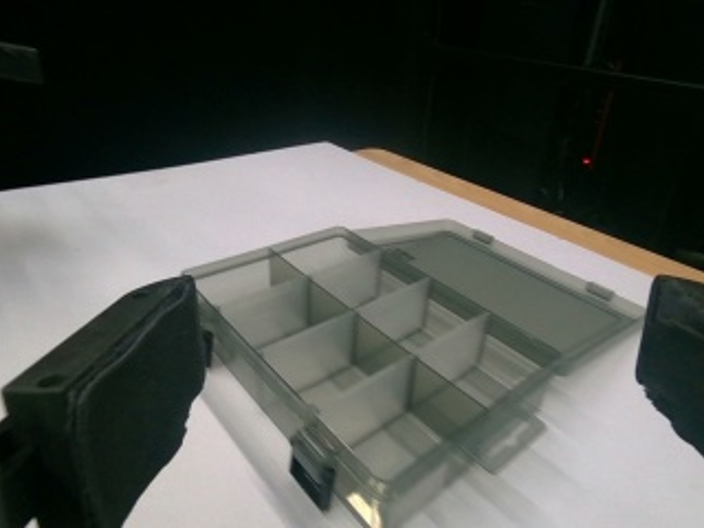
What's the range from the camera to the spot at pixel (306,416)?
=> Its depth is about 20.7 cm.
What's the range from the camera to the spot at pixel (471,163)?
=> Its depth is about 171.3 cm.
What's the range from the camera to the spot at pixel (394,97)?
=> Its depth is about 136.4 cm.
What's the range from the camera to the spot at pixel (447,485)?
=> Its depth is about 22.2 cm.
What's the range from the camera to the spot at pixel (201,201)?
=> Its depth is about 51.1 cm.
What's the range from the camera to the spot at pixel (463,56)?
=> Its depth is about 129.9 cm.
